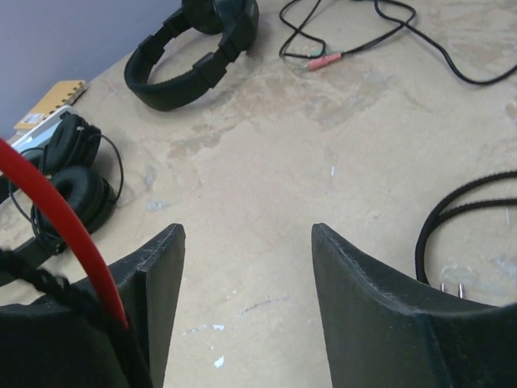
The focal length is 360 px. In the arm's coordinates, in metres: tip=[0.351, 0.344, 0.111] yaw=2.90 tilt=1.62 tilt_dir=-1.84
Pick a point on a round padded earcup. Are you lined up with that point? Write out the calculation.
Round padded earcup: pixel (198, 7)
Spot straight below the gripper: (307, 320)
Offset right in the image: about -0.080 m
Offset up in the image: about 0.388 m
Image right, in the arm's axes = (cos(yaw), sin(yaw)) = (cos(2.90), sin(2.90)) = (-0.971, 0.239)
Image up, in the arm's axes = (-sin(yaw), cos(yaw)) = (-0.239, -0.971)
Move = offset right * image right + offset up * image up = -0.080 * (-0.971, 0.239) + 0.388 * (-0.239, -0.971) = (-0.015, -0.396) m
Goal = tip + move = (0.351, 0.344) + (-0.015, -0.396) = (0.336, -0.052) m
Length of the move = sqrt((-0.015)^2 + (-0.396)^2) = 0.396 m
Lined up (within 0.02 m)? 0.396 >= 0.02, so no
